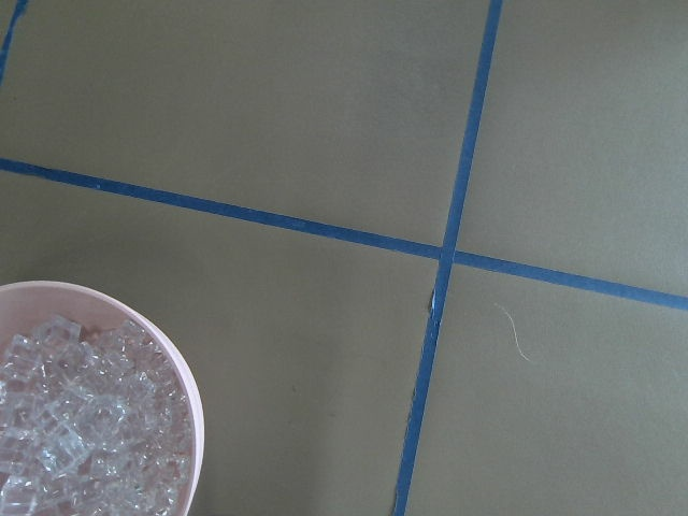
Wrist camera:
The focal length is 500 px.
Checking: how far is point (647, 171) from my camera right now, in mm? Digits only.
398
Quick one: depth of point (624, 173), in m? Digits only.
0.398
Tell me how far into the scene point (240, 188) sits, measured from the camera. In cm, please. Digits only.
40.4
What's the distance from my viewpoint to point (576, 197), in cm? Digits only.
39.7
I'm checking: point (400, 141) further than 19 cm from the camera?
Yes.
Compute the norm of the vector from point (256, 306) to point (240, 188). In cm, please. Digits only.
9.7
